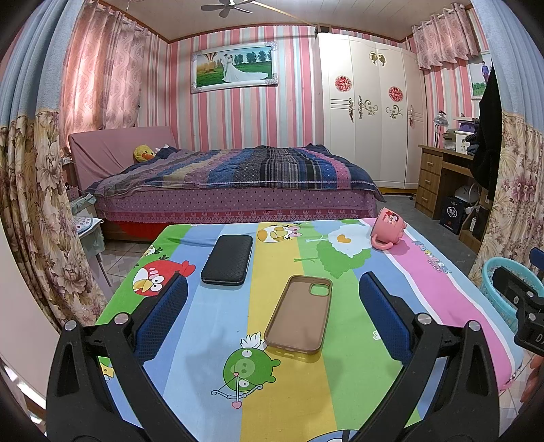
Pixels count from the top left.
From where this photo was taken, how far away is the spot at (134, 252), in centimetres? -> 131.4 centimetres
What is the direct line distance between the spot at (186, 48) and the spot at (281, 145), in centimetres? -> 234.7 centimetres
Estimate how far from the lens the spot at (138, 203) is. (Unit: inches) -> 48.7 inches
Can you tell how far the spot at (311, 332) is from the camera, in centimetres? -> 24.9 centimetres
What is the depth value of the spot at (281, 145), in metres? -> 3.003 metres
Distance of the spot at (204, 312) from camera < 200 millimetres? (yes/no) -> no
